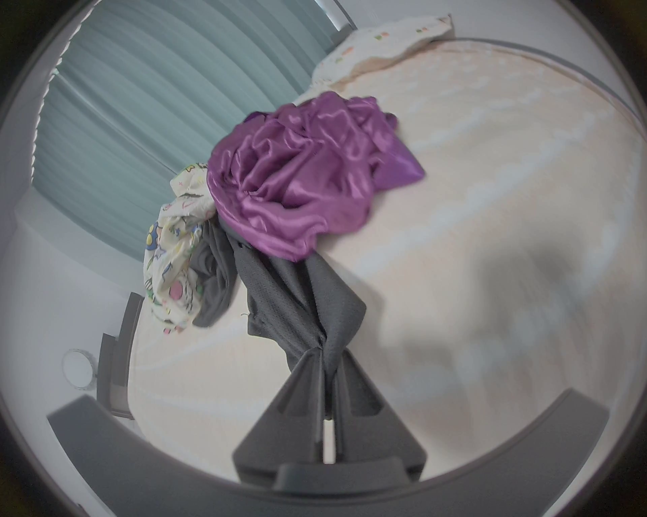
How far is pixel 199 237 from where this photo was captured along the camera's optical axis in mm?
199

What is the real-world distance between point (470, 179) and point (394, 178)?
0.054 meters

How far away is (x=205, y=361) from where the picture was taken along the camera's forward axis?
16.3 cm

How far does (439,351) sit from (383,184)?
0.109 m

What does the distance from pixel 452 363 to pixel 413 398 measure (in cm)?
2.4

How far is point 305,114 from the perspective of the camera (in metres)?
0.147

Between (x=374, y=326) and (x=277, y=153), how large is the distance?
15.0 centimetres

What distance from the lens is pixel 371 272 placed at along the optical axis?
0.105 metres

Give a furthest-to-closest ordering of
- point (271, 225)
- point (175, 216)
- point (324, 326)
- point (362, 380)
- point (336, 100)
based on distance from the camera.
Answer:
point (175, 216) → point (336, 100) → point (271, 225) → point (324, 326) → point (362, 380)

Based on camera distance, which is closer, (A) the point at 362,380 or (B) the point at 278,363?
(A) the point at 362,380

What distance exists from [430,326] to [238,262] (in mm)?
142

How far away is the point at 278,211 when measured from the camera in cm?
11.7

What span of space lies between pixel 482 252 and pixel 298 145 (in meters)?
0.155

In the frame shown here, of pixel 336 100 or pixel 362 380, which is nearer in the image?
pixel 362 380

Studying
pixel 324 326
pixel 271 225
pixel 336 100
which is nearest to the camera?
pixel 324 326

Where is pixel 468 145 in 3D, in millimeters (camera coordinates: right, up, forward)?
(116, 91, 98)

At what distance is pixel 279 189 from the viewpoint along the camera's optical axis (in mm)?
129

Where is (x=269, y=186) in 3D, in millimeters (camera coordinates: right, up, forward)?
(-42, 57, 128)

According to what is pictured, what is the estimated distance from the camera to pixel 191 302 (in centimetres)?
18.3

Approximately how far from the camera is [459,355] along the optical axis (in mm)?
60

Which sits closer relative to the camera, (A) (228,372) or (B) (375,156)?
(B) (375,156)

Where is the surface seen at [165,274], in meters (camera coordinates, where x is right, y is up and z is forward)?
(-0.195, -0.019, 0.172)

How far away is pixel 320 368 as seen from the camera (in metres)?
0.070
